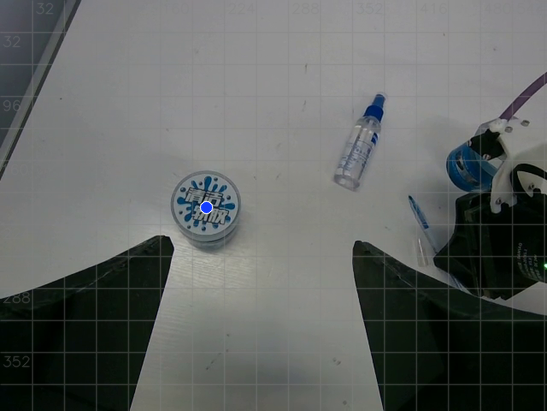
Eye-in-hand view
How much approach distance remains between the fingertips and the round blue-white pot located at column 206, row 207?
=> 112 mm
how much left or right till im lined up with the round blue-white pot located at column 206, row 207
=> left by 56 mm
